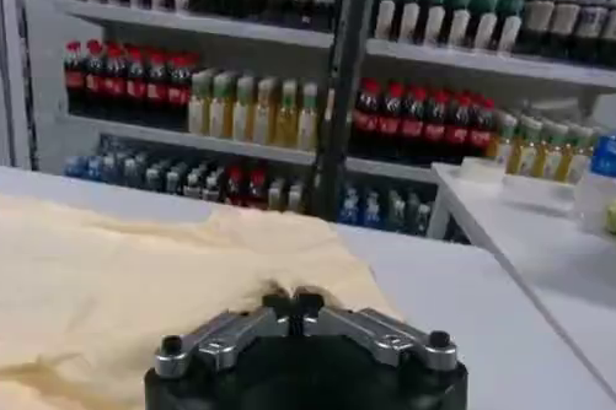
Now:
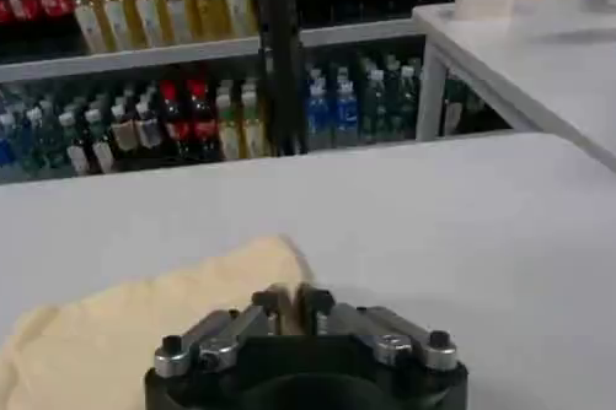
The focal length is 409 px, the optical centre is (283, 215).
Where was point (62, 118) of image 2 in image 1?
[148, 172]
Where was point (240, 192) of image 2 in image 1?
[293, 231]
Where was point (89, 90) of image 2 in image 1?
[173, 158]
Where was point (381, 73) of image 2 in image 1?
[403, 204]
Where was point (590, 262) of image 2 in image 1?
[470, 302]
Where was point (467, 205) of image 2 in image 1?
[418, 267]
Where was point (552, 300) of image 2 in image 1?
[443, 309]
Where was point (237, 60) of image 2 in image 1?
[294, 166]
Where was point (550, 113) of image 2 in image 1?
[491, 243]
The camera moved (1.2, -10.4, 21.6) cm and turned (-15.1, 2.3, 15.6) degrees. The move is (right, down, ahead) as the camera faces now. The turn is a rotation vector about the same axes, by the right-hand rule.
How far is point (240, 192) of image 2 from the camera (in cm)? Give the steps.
Same point in image 1: (293, 231)
Lens distortion: small
Without the rotation = (293, 231) rotated by (15.1, -2.3, -15.6) degrees = (266, 122)
Disparity in y = 122 - 192 = -70 px
Pixels from centre = 122 - 215 = -93 px
Depth = (focal length · move down - pixels from centre · move ahead) / disparity = (409 · (-10.4) - (-93) · 21.6) / (-70) = (-4253.6 - (-2008.8)) / (-70) = -2244.8 / (-70) = 32.1 cm
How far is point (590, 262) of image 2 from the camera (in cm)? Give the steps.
Same point in image 1: (470, 302)
Lens distortion: small
Without the rotation = (470, 302) rotated by (15.1, -2.3, -15.6) degrees = (451, 144)
Disparity in x = 451 - 590 = -139 px
Pixels from centre = 451 - 283 = 168 px
Depth = (focal length · move right - pixels from centre · move ahead) / disparity = (409 · 1.2 - 168 · 21.6) / (-139) = (490.8 - 3628.8) / (-139) = -3138 / (-139) = 22.6 cm
